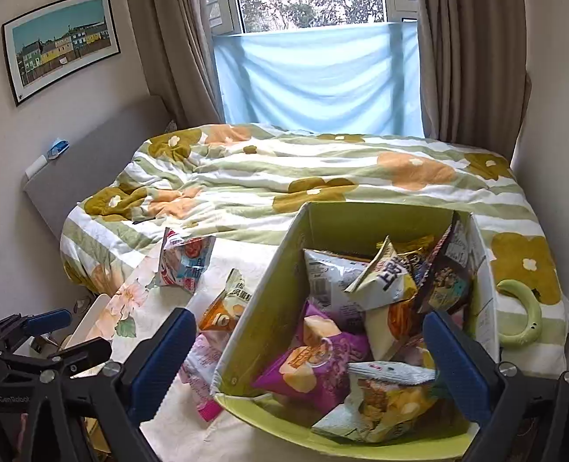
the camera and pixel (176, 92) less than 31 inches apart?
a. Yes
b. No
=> b.
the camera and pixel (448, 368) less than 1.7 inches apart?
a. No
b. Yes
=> a.
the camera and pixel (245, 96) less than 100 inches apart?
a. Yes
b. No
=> a.
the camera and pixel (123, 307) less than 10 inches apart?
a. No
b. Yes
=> a.
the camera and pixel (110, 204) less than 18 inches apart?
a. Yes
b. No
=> b.
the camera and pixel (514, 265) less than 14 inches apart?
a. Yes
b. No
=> b.
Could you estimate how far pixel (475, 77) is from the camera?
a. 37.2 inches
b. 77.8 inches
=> a.
